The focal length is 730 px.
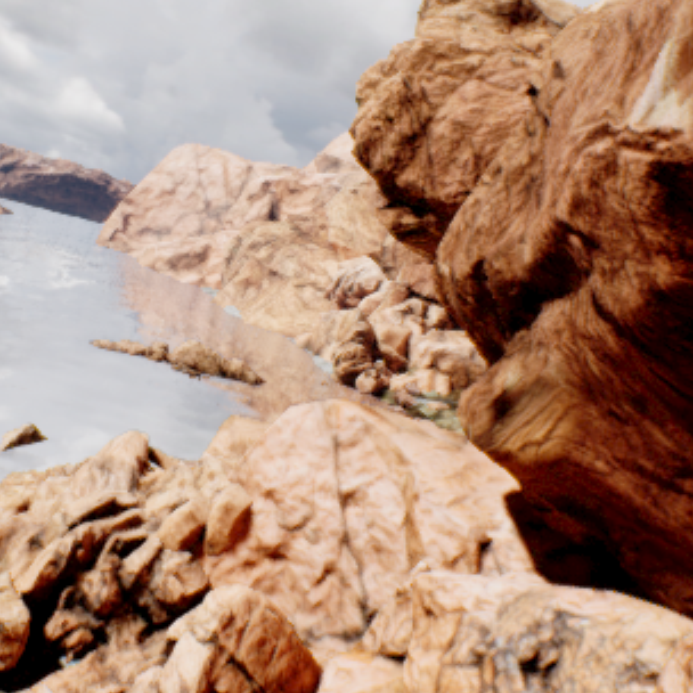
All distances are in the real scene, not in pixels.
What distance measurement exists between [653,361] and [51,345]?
57.3 m

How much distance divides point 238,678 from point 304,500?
672cm

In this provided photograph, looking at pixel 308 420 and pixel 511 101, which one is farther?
pixel 511 101

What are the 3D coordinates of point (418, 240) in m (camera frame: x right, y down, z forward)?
(5.16, -8.31, 57.14)

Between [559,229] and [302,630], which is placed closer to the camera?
[559,229]

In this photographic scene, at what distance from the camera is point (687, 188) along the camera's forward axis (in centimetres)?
1310

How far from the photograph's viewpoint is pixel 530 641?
18305 mm

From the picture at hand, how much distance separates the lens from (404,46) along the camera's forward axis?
59.2 m

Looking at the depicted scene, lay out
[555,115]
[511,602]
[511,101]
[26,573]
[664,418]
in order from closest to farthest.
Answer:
[664,418] → [555,115] → [511,602] → [26,573] → [511,101]

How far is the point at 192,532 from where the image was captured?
26329mm

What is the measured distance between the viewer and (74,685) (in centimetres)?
2199

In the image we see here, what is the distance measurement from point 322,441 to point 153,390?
119 feet

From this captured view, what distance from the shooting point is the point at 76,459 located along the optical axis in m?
41.7

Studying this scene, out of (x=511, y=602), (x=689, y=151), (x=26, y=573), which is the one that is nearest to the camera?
(x=689, y=151)

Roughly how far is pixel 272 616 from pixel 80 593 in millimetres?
7725

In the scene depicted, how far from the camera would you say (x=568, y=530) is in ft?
73.1

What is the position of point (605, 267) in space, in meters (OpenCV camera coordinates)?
(4.80, -1.62, 15.13)

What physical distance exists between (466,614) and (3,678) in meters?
14.1

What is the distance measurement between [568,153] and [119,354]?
58.0m

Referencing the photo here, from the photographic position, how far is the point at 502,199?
21.5 m

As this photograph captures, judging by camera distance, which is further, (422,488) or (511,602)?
(422,488)

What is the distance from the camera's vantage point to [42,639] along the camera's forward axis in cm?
2400

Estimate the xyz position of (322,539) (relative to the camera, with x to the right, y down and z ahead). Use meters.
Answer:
(-1.02, 6.26, 25.85)
